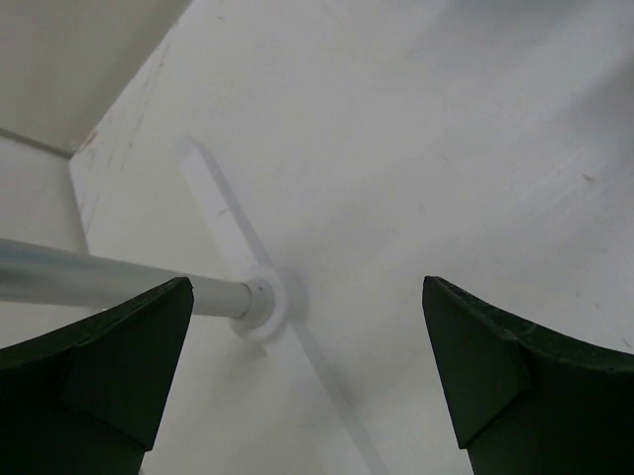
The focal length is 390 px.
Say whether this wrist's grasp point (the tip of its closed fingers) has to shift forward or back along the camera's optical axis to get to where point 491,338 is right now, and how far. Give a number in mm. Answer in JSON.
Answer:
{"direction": "back", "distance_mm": 57}

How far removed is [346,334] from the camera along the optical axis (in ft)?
0.879

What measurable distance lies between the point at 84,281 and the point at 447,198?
206 mm

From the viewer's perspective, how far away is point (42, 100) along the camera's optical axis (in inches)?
18.76

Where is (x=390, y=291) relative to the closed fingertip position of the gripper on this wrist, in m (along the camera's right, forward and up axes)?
(0.053, 0.108, -0.016)

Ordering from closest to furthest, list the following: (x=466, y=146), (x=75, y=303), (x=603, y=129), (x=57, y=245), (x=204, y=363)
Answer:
(x=75, y=303)
(x=603, y=129)
(x=466, y=146)
(x=204, y=363)
(x=57, y=245)

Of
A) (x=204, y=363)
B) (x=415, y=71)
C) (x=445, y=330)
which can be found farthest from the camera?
(x=204, y=363)

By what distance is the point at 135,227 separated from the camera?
41.4cm

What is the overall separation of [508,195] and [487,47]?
0.338 feet

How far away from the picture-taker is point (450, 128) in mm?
256

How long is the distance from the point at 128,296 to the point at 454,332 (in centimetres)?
14.7

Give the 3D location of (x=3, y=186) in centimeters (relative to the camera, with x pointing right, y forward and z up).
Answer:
(-36.2, 43.8, 6.5)

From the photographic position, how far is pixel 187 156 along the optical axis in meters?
0.367

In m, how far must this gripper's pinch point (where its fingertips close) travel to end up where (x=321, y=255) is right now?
0.140

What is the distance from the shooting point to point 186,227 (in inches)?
14.63

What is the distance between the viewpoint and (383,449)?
241 mm

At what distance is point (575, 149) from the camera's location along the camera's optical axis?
0.216 m

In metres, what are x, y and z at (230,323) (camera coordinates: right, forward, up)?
(-0.065, 0.280, -0.058)

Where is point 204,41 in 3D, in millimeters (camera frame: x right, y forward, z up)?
(-124, 412, 217)

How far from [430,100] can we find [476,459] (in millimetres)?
229

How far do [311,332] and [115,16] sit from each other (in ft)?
1.416

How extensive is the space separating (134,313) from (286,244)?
204mm

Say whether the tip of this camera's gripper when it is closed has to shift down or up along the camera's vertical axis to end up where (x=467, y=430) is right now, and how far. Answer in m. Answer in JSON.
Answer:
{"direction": "down", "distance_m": 0.037}

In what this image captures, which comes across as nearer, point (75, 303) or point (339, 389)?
point (75, 303)

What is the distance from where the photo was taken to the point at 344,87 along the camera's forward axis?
1.005ft

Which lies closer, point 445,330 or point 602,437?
point 602,437

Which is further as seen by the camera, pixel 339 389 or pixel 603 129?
pixel 339 389
